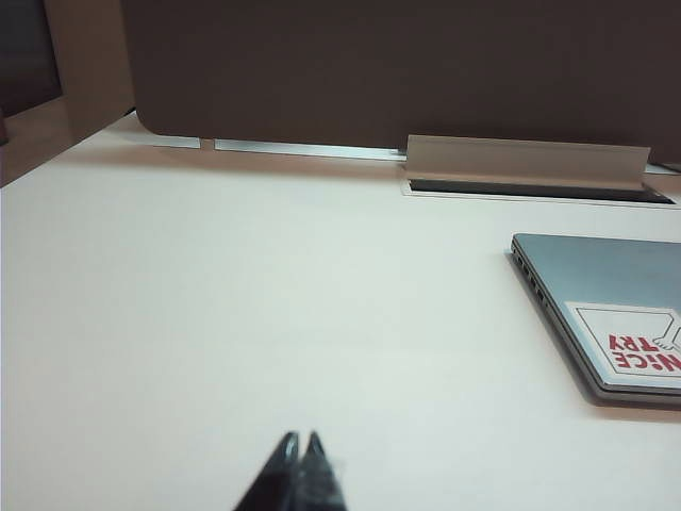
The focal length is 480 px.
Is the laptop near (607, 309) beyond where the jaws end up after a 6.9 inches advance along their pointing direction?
yes
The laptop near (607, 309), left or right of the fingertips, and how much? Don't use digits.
nine inches right
